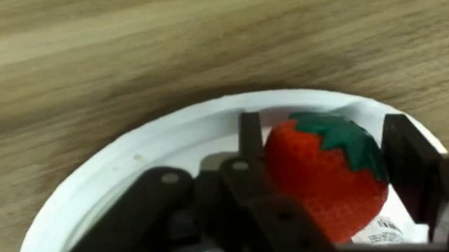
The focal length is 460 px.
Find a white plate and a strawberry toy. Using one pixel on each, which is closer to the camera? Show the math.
White plate: pixel (52, 220), depth ≈ 18.5 cm
Strawberry toy: pixel (323, 189), depth ≈ 14.7 cm
Depths: 14.7 < 18.5
Answer: strawberry toy
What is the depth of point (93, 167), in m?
0.18
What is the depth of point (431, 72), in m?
0.21
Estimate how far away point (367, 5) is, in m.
0.19
